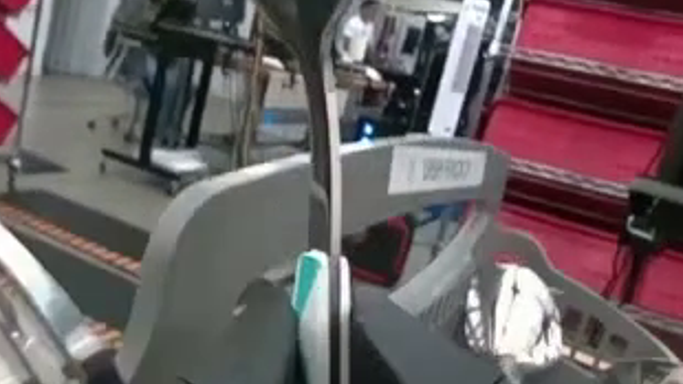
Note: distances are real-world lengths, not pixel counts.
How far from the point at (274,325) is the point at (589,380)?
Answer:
My estimate is 23.6 centimeters.
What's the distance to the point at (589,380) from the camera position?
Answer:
Estimated at 29.2 centimeters.
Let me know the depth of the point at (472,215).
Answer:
Estimated at 28.6 centimeters.
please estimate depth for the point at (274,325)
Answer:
The point at (274,325) sits about 8.8 centimeters away.
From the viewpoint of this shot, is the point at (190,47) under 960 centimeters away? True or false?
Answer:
true
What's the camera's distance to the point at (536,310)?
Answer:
I'd estimate 30.6 centimeters.
